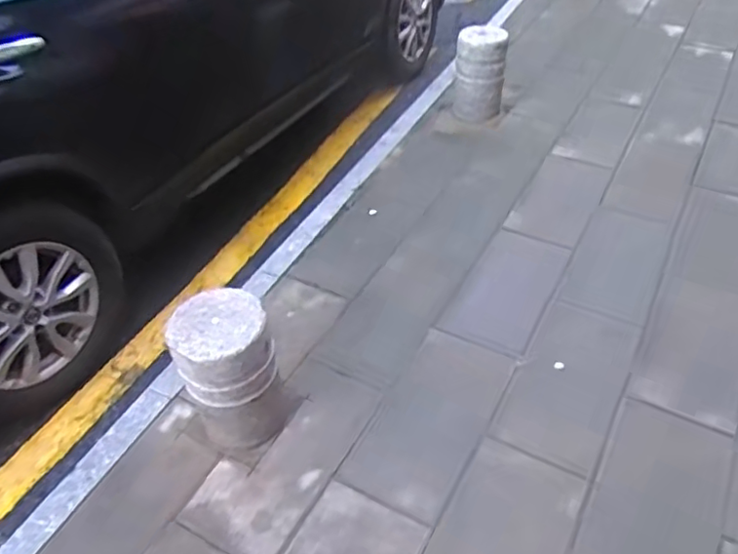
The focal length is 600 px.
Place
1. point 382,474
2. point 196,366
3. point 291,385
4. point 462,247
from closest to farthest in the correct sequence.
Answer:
point 196,366 < point 382,474 < point 291,385 < point 462,247

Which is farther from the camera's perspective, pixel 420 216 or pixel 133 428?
pixel 420 216

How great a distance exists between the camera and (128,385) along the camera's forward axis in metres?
2.06

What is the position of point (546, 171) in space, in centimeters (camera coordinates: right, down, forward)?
(77.9, -46.5, 263.1)

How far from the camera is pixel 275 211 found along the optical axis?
2.74 m

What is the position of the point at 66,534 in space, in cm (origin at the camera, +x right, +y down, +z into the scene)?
(-75.7, 64.3, 150.0)

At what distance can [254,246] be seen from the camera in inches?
103.79

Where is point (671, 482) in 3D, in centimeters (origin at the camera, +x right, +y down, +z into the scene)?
(76.3, 51.8, 151.3)

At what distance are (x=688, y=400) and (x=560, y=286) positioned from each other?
22.18 inches

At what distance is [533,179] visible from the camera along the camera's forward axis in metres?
2.59

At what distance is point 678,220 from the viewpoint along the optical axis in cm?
228.2

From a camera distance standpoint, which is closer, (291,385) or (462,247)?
(291,385)

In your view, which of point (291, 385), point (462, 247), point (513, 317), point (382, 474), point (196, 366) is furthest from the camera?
point (462, 247)

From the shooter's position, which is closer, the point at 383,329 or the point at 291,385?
the point at 291,385

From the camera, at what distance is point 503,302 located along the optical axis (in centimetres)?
205.1

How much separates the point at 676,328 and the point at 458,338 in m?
0.67

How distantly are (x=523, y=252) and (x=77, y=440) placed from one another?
164.8 cm

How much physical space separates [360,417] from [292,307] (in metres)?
0.52

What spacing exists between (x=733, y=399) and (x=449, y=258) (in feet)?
3.26

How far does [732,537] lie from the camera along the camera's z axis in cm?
142.5

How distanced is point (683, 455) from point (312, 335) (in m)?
1.12

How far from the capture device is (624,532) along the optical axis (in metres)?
1.46

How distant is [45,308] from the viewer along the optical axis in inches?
73.93
